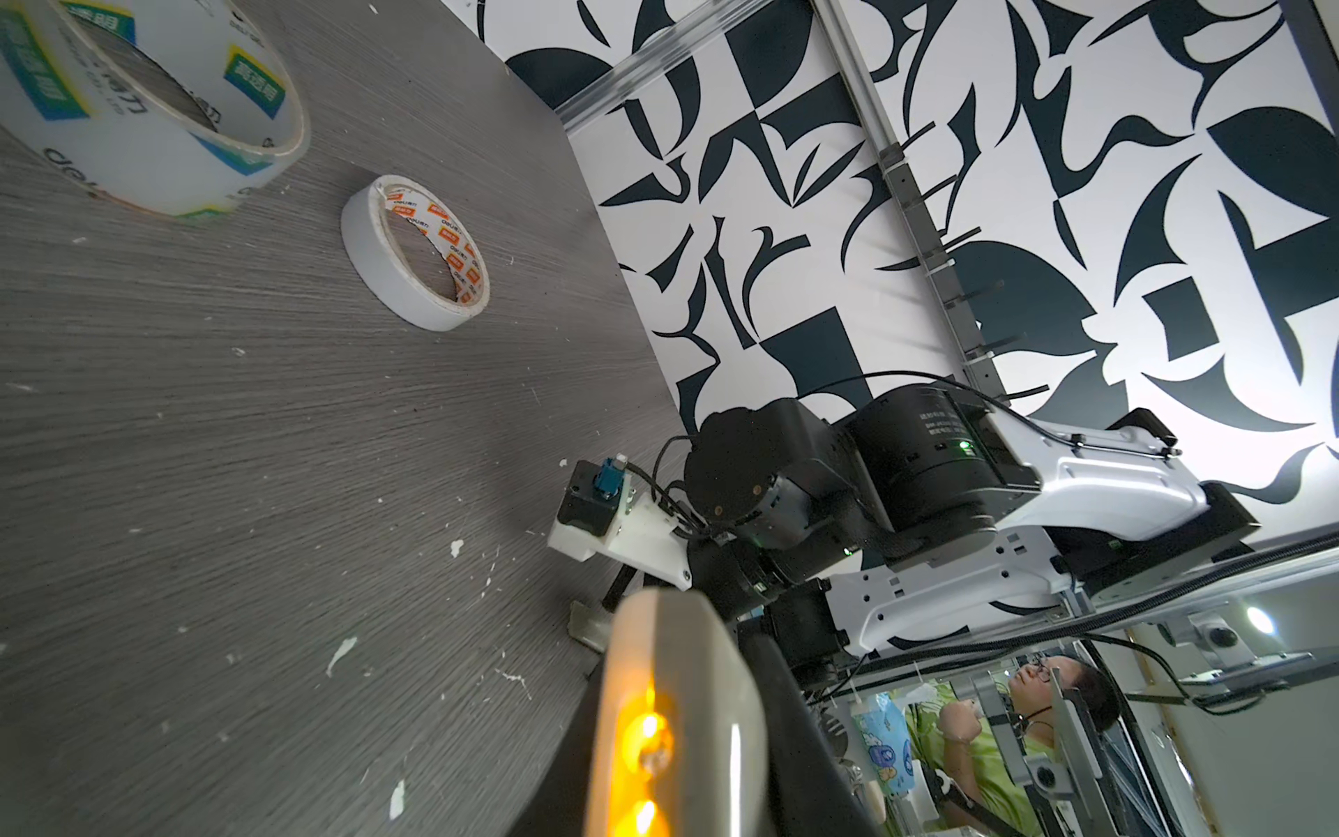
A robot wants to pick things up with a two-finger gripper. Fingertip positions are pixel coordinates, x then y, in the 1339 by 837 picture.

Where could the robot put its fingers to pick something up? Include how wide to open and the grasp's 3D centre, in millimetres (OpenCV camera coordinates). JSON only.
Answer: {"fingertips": [[444, 288], [463, 343]], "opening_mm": 40, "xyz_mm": [-164, -55, 328]}

